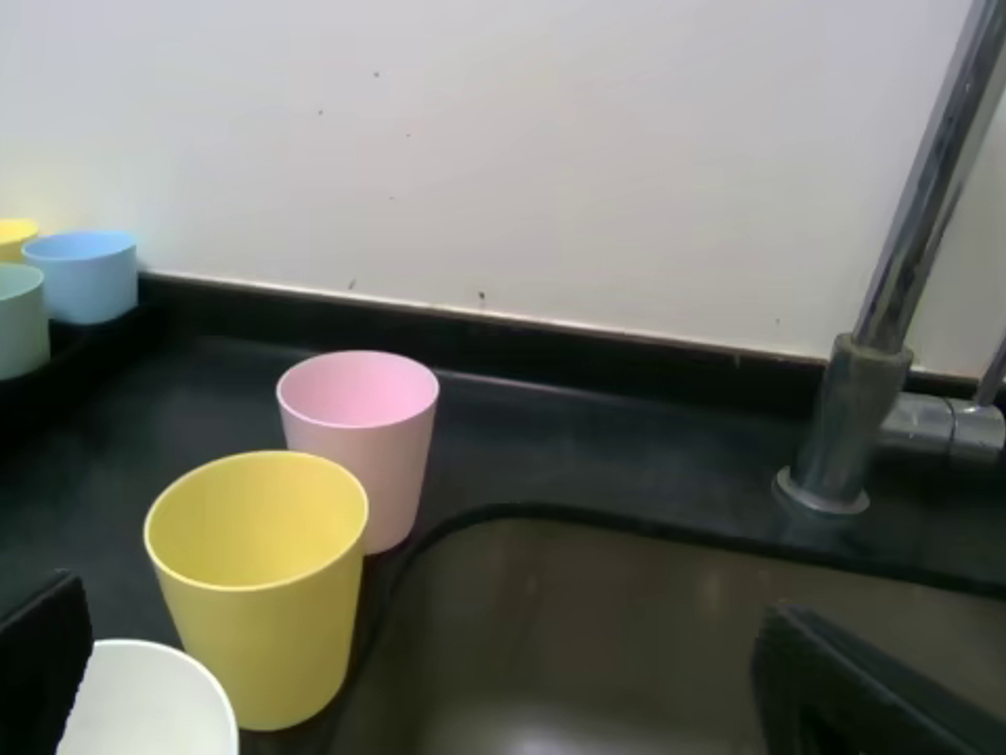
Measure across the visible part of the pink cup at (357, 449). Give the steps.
True span: about 6.6 cm
Edge pixels: (285, 437), (424, 461)
Span in the image = sqrt((424 - 285)^2 + (461 - 437)^2) = 141 px
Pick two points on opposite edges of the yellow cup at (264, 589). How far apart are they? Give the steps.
True span: about 6.7 cm
Edge pixels: (158, 578), (354, 599)
Span in the image = sqrt((354 - 158)^2 + (599 - 578)^2) = 197 px
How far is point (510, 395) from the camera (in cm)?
49.2
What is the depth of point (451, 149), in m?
0.462
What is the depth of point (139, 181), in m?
0.530
